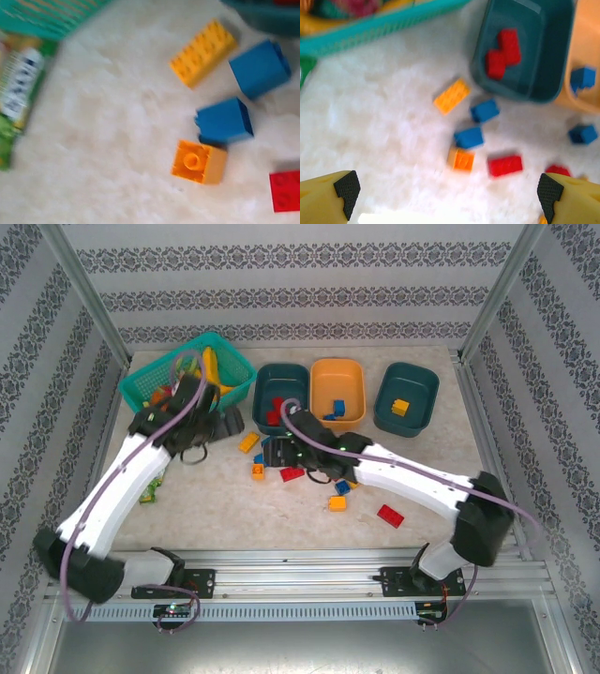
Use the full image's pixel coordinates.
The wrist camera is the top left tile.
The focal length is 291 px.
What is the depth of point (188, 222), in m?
0.28
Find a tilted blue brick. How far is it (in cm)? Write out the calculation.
Position in the image: (260, 68)
Edge pixels: (238, 80), (284, 56)
Span in the image = √((284 − 238)² + (80 − 56)²) = 52 px
Actual span ≈ 4.3 cm
Distance = focal length × actual span ÷ span in the image = 291 × 4.3 ÷ 52 = 24.1 cm
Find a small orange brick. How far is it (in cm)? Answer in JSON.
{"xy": [199, 162], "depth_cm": 23.8}
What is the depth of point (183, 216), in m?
0.28
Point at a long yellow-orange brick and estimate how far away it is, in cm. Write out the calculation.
Position in the image: (203, 52)
Edge pixels: (177, 76), (227, 31)
Span in the image = √((227 − 177)² + (76 − 31)²) = 67 px
Actual span ≈ 6.3 cm
Distance = focal length × actual span ÷ span in the image = 291 × 6.3 ÷ 67 = 27.4 cm
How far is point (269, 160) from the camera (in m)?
0.25
